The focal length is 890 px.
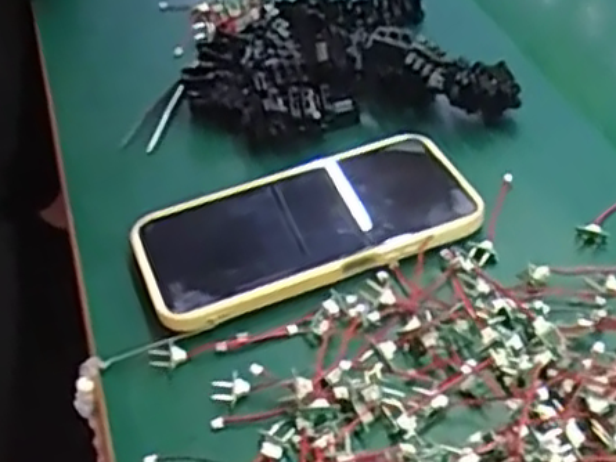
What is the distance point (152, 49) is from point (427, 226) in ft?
0.838

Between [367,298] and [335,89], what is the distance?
0.157 meters

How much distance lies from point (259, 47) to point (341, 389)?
266 millimetres

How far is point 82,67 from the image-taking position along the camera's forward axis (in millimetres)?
601

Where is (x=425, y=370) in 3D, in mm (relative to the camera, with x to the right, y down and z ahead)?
(52, 61, 393)

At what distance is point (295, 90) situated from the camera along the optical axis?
510 mm

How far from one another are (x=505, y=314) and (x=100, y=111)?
28.8 cm

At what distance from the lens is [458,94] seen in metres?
0.513

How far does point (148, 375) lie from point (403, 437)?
4.72 inches

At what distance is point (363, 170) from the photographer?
49.1 cm

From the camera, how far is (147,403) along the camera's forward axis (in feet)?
1.294

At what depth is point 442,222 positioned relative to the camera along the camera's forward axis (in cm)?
44.2

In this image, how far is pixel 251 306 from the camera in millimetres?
419

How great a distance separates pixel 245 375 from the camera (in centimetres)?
39.0

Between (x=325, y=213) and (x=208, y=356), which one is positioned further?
(x=325, y=213)

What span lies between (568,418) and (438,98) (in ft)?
0.784

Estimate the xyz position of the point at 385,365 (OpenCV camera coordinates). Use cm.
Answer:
(3.3, 5.8, 38.6)

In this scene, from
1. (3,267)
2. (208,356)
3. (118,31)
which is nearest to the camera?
(208,356)

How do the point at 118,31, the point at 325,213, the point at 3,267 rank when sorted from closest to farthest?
the point at 325,213
the point at 118,31
the point at 3,267

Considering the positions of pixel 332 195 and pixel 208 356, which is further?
pixel 332 195

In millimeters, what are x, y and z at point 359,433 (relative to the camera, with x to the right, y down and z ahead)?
(21, 83, 365)

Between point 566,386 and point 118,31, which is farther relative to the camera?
point 118,31

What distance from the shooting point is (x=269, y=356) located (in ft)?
1.332
